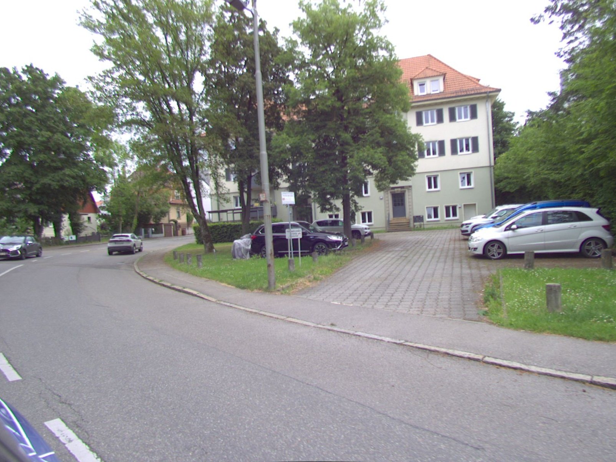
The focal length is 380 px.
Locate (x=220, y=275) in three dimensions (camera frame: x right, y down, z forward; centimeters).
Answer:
(-280, 140, 1239)

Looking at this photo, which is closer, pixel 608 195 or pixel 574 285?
pixel 574 285

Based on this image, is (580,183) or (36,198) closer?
(580,183)

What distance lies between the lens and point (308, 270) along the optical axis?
1289 cm

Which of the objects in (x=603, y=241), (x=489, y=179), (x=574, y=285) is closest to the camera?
(x=574, y=285)

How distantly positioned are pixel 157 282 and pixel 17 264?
44.8 ft

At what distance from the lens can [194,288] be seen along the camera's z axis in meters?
11.0

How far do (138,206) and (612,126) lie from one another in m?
54.4

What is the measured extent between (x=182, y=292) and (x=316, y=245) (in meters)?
7.57

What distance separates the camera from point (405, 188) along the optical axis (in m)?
35.1

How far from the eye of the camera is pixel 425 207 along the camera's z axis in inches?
1368

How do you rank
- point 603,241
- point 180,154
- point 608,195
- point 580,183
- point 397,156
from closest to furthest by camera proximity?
point 603,241
point 608,195
point 580,183
point 397,156
point 180,154

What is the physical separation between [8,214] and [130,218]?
16.9 m

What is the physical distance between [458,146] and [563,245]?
78.9 ft

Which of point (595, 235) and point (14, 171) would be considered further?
point (14, 171)

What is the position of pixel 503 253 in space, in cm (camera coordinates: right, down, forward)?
(645, 71, 1245)

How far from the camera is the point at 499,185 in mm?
31316

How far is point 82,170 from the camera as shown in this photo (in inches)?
1457

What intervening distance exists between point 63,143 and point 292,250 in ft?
106

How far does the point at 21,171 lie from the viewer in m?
34.8

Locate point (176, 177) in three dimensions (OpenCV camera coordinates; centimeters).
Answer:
(-770, -306, 2284)

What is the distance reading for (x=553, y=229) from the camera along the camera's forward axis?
1187 cm

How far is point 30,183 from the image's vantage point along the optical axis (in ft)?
126
